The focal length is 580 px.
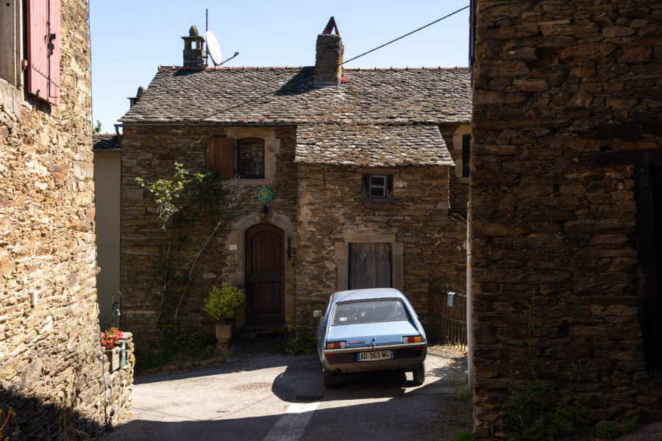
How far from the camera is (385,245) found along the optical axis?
1330 cm

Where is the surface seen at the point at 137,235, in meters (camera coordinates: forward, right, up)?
(14.10, -4.66, -0.36)

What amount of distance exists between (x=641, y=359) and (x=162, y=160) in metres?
11.8

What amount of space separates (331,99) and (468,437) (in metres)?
11.3

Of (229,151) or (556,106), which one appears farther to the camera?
(229,151)

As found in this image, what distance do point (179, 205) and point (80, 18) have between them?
7095 millimetres

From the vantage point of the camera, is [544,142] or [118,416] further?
[118,416]

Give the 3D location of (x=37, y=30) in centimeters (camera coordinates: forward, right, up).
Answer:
(587, -295, 191)

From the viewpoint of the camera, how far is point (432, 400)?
7.82 meters

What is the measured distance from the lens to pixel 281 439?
6645mm

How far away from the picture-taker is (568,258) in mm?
5438

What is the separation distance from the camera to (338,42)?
16.2 metres

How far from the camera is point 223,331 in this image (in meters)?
13.6

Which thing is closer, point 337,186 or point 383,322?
point 383,322

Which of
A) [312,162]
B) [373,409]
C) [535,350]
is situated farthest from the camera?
[312,162]

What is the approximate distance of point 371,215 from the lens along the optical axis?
13.2m

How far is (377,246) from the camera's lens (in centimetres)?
1330

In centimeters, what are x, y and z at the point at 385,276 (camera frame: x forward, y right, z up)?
(1329, 123, -128)

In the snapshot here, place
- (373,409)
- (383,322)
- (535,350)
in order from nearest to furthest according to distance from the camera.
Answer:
(535,350) → (373,409) → (383,322)

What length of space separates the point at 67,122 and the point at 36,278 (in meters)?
1.94

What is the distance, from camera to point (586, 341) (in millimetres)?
5371

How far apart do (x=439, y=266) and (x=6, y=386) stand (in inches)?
379

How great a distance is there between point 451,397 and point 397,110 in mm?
8815
